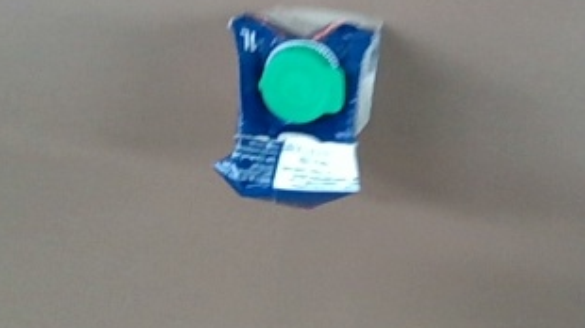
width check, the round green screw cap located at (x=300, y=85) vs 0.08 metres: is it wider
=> No
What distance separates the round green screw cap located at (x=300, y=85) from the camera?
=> 0.300 metres, roughly.
